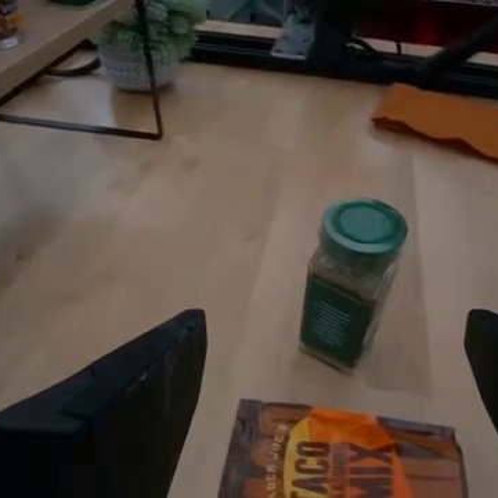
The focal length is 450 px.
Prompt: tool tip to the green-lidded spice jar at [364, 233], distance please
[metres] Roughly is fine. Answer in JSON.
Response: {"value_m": 0.12}

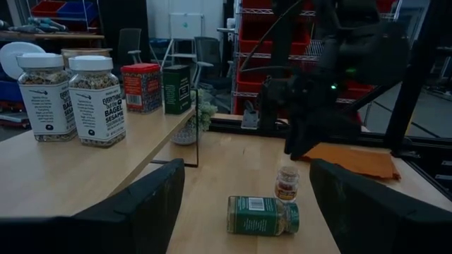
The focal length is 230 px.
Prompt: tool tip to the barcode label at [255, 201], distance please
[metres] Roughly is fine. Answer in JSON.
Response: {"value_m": 0.27}

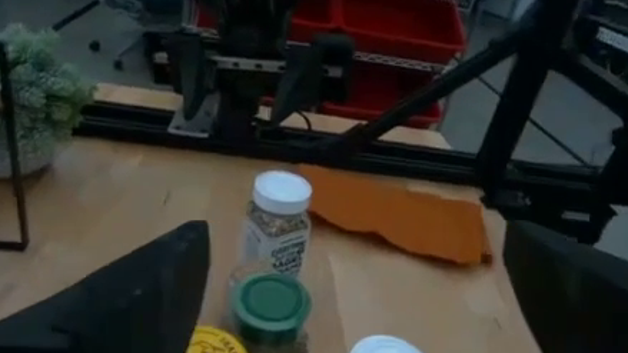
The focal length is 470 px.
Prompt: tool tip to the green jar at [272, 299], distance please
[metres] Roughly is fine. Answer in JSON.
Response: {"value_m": 0.16}

